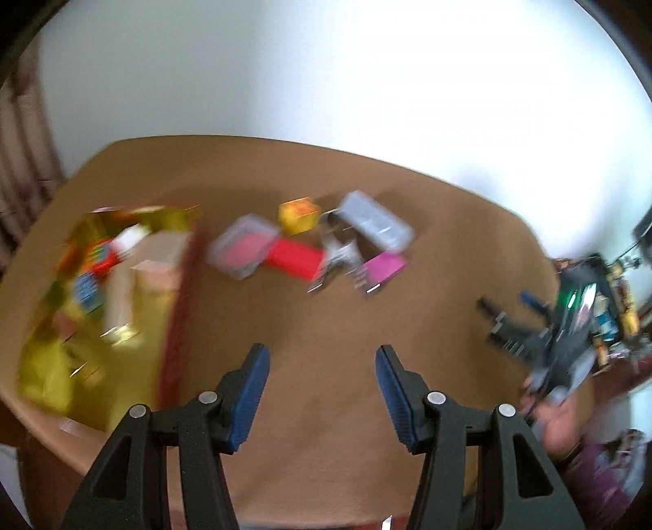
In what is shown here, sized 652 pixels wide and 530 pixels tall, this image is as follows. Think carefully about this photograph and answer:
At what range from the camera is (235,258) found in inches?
10.95

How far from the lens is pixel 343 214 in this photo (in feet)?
1.11

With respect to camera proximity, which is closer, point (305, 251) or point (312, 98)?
point (305, 251)

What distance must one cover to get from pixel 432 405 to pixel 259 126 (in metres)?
0.56

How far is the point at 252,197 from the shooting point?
367 millimetres

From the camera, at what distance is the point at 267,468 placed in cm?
17.7

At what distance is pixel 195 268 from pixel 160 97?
1.511 ft

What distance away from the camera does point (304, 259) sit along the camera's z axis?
288 millimetres

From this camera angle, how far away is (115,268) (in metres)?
0.21

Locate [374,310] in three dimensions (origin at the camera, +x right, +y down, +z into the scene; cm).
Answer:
(6.3, 4.2, 29.7)

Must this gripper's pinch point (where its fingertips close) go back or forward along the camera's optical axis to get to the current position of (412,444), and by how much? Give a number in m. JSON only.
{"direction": "back", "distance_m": 0.069}

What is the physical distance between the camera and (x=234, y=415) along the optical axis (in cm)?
6.9

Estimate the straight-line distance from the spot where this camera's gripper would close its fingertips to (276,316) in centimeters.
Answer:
14.4

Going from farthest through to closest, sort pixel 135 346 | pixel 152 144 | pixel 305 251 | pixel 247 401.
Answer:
pixel 152 144 > pixel 305 251 > pixel 135 346 > pixel 247 401

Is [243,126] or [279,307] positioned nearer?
[279,307]

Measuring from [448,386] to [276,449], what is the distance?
21.2cm

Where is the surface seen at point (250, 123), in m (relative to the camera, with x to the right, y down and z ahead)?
(-0.153, -0.326, 0.450)

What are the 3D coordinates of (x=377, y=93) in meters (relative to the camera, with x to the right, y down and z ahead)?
(0.105, -0.348, 0.377)

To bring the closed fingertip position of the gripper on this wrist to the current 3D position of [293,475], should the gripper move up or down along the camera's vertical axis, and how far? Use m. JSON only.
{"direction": "down", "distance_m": 0.151}

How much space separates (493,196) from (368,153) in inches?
14.36

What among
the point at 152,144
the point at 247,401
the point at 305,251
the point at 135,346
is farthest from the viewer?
the point at 152,144

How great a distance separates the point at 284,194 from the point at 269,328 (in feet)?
0.75

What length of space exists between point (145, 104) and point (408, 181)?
64.7 centimetres

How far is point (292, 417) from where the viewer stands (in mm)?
213

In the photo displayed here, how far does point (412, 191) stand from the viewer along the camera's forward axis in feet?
1.53

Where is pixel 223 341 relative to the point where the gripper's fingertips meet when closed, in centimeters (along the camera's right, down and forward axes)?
(-10.0, 3.2, 10.6)

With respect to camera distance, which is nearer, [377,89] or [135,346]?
[135,346]
